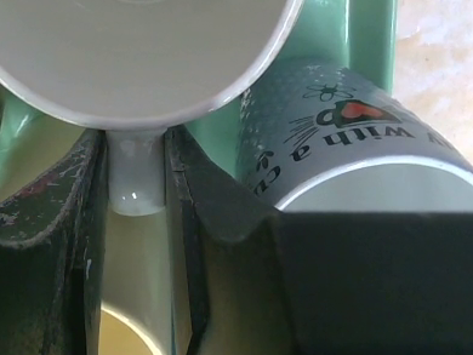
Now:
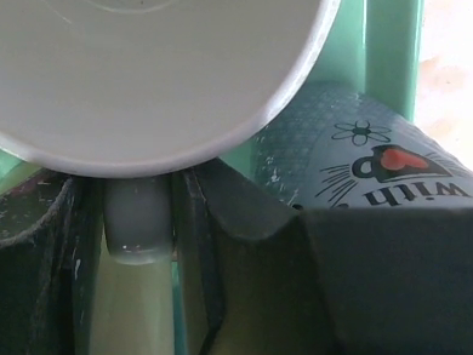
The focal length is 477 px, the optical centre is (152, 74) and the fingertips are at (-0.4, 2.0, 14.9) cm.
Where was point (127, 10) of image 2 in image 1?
[135, 0]
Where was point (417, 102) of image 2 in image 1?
[397, 76]
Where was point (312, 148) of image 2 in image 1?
[285, 106]
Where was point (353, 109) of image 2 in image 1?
[327, 75]
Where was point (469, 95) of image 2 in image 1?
[446, 71]
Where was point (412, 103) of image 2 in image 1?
[391, 77]
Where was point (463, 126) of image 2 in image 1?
[441, 101]
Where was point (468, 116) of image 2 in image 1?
[445, 92]
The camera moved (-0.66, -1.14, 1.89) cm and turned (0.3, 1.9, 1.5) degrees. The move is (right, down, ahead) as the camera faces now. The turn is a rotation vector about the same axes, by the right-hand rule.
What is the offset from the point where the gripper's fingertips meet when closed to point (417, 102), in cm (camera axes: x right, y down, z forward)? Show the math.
Same point in image 1: (397, 76)
Lens distortion: small
With the camera's turn undone = (397, 76) rotated by (-0.3, -1.9, -1.5) degrees = (377, 72)
Parallax in x = 377 - 417 = -40 px
Pixels from centre = 377 - 152 = 225 px
Depth = (focal length * move right - pixels from centre * move ahead) / parallax = (477 * (-0.66) - 225 * 1.89) / (-40) = (-314.82 - 425.25) / (-40) = -740.07 / (-40) = 18.5 cm
Right of the camera = (x - centre x) * depth / focal length = (417 - 152) * 18.5 / 477 = 10.3 cm
Down from the camera = (y - centre y) * depth / focal length = (102 - 74) * 18.5 / 477 = 1.1 cm
From the fingertips = (right, down, depth) - fingertips = (10.3, 1.1, 18.5) - (-0.4, 2.0, 14.9) = (10.7, -0.9, 3.6) cm
If I closed now, would that point be between the fingertips? no
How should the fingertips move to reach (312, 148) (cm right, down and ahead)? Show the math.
Same point in image 1: (285, 106)
Lens distortion: small
With the camera's turn undone = (285, 106) rotated by (-0.3, -1.9, -1.5) degrees = (269, 105)
Parallax in x = 269 - 312 = -43 px
Pixels from centre = 269 - 152 = 117 px
Depth = (focal length * move right - pixels from centre * move ahead) / parallax = (477 * (-0.66) - 117 * 1.89) / (-43) = (-314.82 - 221.13) / (-43) = -535.95 / (-43) = 12.5 cm
Right of the camera = (x - centre x) * depth / focal length = (312 - 152) * 12.5 / 477 = 4.2 cm
Down from the camera = (y - centre y) * depth / focal length = (148 - 74) * 12.5 / 477 = 1.9 cm
From the fingertips = (right, down, depth) - fingertips = (4.2, 1.9, 12.5) - (-0.4, 2.0, 14.9) = (4.6, -0.1, -2.4) cm
If I closed now, would that point be between the fingertips? no
